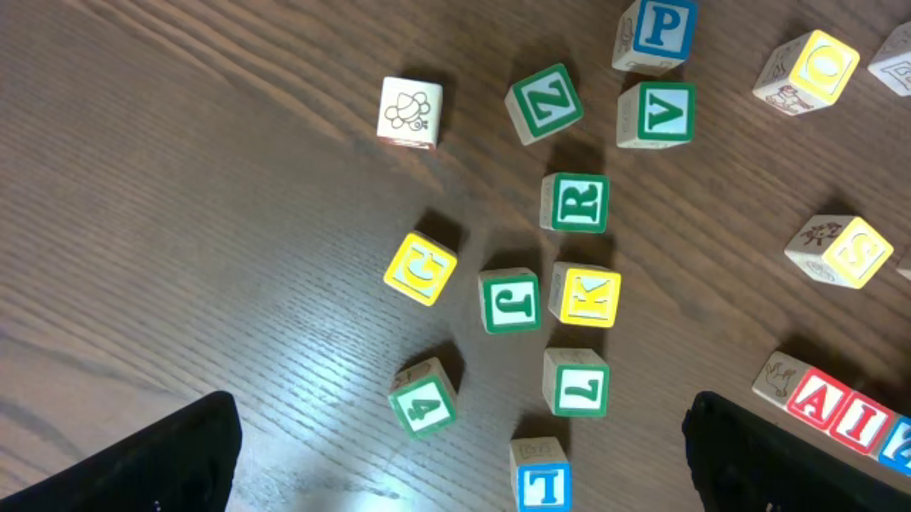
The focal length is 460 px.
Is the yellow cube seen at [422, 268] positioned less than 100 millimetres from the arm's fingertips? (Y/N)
N.
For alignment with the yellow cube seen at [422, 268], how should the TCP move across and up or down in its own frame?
19 millimetres to the left; 41 millimetres down.
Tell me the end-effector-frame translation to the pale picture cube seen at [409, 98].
25 millimetres to the left; 41 millimetres up; 176 millimetres forward.
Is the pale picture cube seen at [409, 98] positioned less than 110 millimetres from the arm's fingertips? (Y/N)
N.
